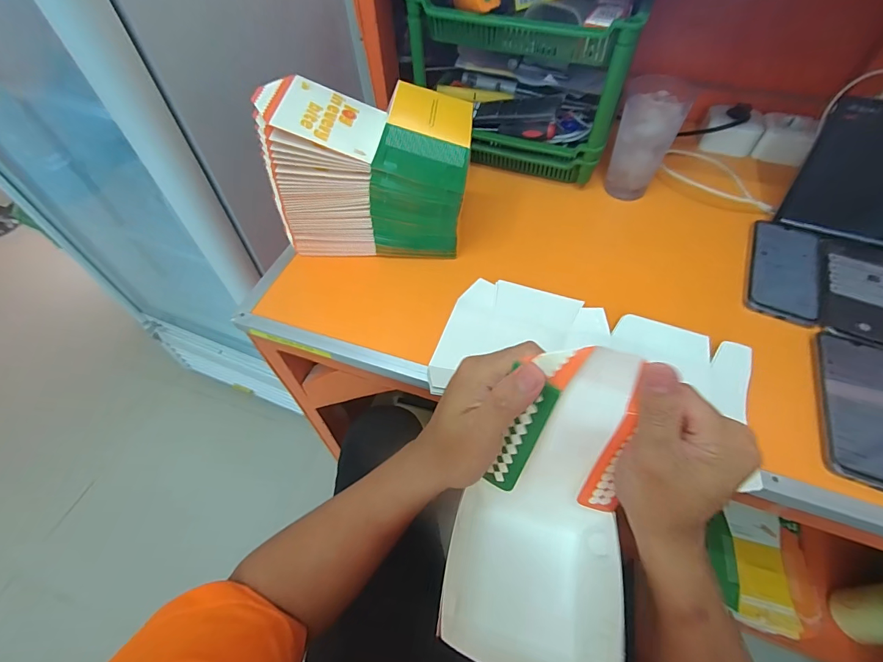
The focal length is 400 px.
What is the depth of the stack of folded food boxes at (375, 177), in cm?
50.1
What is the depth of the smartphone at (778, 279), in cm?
51.1
